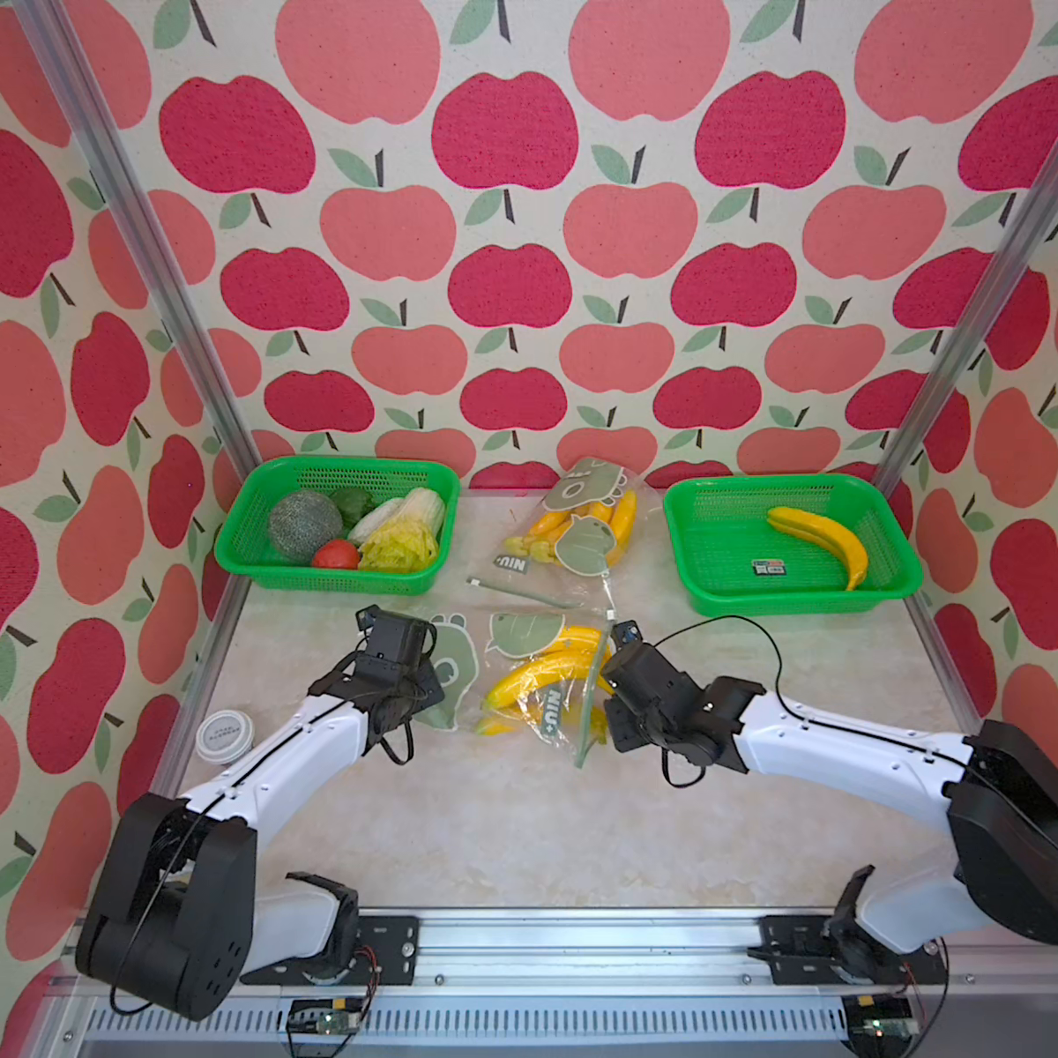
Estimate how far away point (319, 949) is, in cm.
63.5
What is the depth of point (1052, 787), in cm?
45.9
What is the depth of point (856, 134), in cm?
82.3
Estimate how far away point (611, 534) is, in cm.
103.1
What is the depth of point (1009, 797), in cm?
49.5
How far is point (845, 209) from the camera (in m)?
0.891
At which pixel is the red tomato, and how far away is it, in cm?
(338, 554), 105.8 cm
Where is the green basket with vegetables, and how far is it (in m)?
(334, 523), 1.080 m
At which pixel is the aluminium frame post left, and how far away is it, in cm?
(176, 289), 94.2 cm
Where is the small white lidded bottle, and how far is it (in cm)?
(219, 733), 85.9 cm
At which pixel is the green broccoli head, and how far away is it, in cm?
(301, 521), 104.8 cm
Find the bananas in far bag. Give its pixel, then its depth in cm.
(540, 541), 108.9 cm
